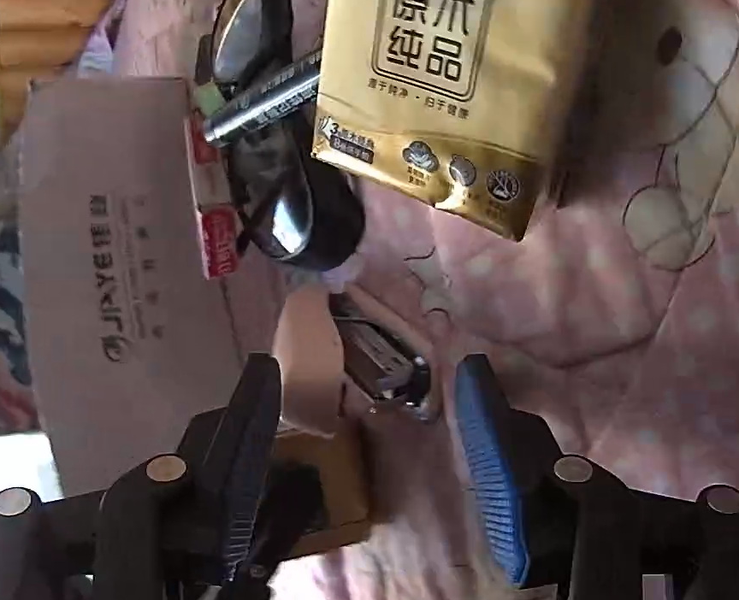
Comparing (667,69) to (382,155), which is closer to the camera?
(667,69)

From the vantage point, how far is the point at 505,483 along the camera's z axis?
78 mm

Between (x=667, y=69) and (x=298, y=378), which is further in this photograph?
(x=298, y=378)

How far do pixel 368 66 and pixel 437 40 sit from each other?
0.053ft

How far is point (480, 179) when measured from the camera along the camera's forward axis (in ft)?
0.302

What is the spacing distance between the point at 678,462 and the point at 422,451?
0.281 ft

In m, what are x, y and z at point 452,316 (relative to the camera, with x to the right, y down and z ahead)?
(0.021, 0.005, 0.137)

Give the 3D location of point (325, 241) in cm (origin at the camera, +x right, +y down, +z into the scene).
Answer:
(-1.5, -2.0, 17.7)

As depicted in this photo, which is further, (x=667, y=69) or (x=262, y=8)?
(x=262, y=8)

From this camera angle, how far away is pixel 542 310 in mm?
110

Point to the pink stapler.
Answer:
(350,358)

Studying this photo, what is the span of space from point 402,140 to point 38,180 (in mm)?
288

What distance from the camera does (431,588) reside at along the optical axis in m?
0.164

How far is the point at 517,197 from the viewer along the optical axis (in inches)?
3.57

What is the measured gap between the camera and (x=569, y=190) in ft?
0.324

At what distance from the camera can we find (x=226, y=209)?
0.206m

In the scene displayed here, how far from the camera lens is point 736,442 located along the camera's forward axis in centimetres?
7.4
